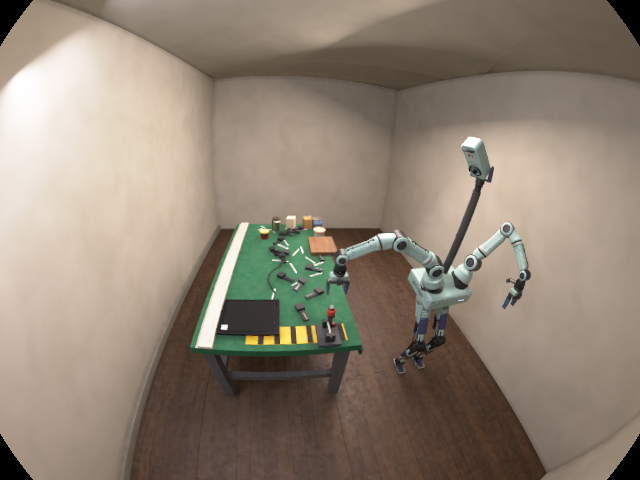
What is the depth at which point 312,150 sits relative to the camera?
11.262 ft

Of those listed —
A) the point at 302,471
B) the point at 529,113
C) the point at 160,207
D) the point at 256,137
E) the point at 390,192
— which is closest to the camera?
the point at 302,471

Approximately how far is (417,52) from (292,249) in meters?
2.161

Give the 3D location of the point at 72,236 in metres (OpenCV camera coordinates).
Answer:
(-1.344, -0.019, 0.688)

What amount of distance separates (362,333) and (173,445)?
189.0cm

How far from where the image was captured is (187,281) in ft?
7.632

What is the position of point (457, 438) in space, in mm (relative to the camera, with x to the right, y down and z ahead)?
(1013, 1463, 972)

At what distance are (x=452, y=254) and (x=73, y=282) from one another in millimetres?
2225

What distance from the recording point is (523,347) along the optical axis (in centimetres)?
115.0

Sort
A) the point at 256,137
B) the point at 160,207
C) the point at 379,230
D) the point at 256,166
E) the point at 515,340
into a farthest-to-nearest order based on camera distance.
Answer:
the point at 379,230 → the point at 256,166 → the point at 256,137 → the point at 160,207 → the point at 515,340

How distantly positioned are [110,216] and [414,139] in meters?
3.561

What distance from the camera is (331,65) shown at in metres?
2.216

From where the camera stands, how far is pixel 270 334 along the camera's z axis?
106.9 centimetres

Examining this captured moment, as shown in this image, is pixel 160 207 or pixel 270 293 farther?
pixel 160 207

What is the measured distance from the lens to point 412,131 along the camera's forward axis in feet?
9.442

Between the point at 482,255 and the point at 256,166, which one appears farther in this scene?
the point at 256,166

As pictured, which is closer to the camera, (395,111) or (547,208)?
(547,208)

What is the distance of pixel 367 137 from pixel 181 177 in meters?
2.867

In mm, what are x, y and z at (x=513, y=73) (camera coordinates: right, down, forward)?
(1658, -1426, 1026)

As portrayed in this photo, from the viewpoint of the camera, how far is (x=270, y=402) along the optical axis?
4.334 feet

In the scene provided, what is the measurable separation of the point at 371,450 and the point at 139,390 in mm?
1748

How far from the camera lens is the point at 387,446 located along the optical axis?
102.2 centimetres

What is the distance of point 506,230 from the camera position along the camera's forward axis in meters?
1.024
